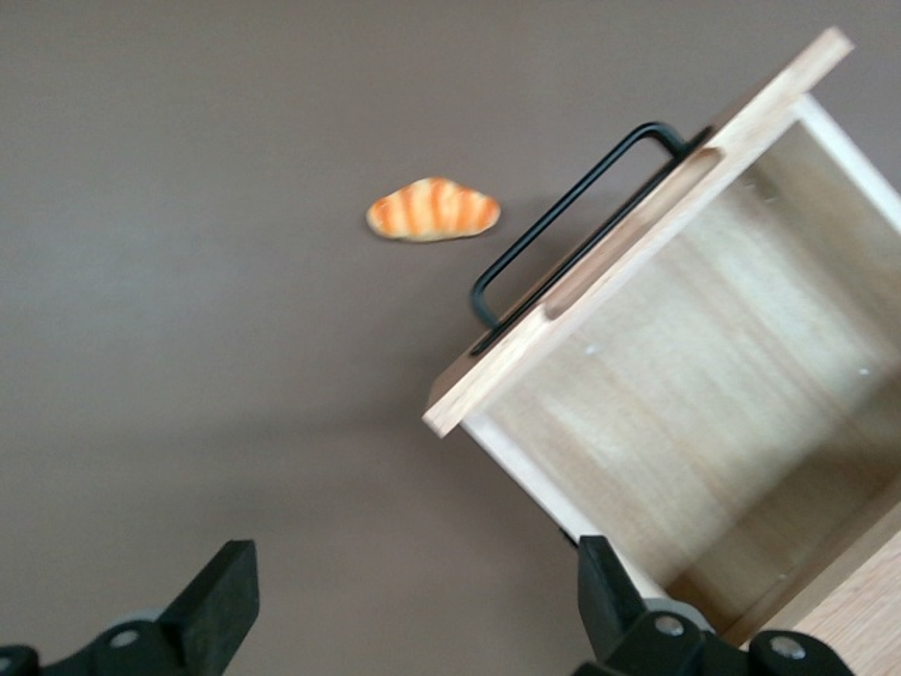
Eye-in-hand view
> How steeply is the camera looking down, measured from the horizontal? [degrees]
86 deg.
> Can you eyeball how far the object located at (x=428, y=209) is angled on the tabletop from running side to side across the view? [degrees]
1 deg.
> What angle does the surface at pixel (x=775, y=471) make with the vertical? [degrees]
87 deg.
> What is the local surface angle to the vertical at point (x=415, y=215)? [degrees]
79 deg.
